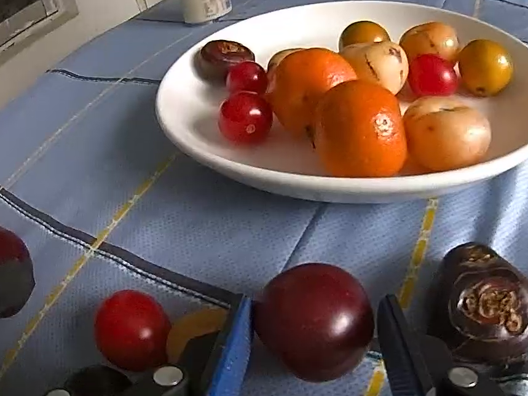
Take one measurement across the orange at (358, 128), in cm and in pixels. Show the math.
True span ≈ 3.7 cm
Edge pixels: (315, 128), (404, 128)
Span in the image = 404 − 315 = 89 px
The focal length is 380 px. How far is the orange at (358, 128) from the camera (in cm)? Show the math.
Distance from the camera = focal length × true span ÷ span in the image = 380 × 3.7 ÷ 89 = 15.8 cm
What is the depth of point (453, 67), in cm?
21.2
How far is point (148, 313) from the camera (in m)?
0.125
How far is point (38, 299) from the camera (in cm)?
15.8
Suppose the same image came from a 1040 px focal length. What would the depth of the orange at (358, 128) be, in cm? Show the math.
Distance from the camera = focal length × true span ÷ span in the image = 1040 × 3.7 ÷ 89 = 43.2 cm
